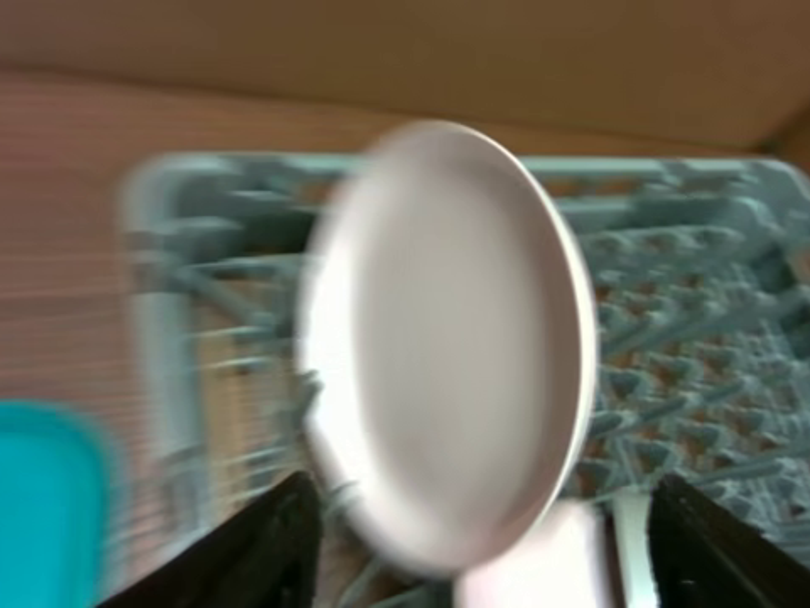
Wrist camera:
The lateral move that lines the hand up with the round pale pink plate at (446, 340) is 1.7 centimetres to the left.
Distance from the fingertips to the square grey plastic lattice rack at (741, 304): 43.0 centimetres.
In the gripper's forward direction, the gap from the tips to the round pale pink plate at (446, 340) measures 14.7 centimetres.
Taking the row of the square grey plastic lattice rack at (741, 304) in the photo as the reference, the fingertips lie below it.
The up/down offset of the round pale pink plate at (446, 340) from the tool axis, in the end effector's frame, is 4.8 centimetres down.
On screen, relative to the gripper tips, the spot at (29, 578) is lower.
